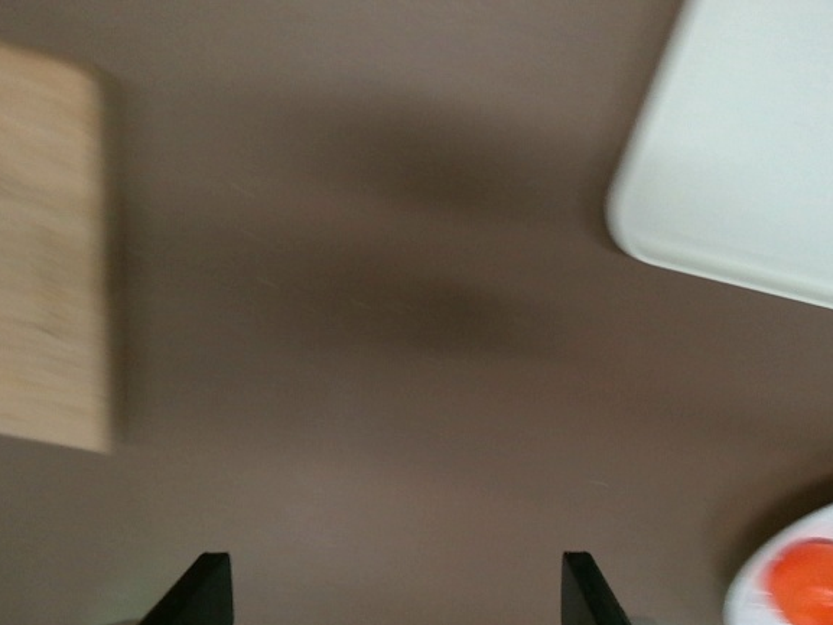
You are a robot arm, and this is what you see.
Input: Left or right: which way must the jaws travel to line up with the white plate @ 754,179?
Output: Right.
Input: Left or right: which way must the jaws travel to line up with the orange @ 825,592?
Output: Right.
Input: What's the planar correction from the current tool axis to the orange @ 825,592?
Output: Move the gripper 11.9in right and 5.5in down.
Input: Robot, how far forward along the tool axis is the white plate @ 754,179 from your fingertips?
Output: That'd be 5.8in.
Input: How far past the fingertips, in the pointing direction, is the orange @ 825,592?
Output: Roughly 9.4in ahead of the tips.
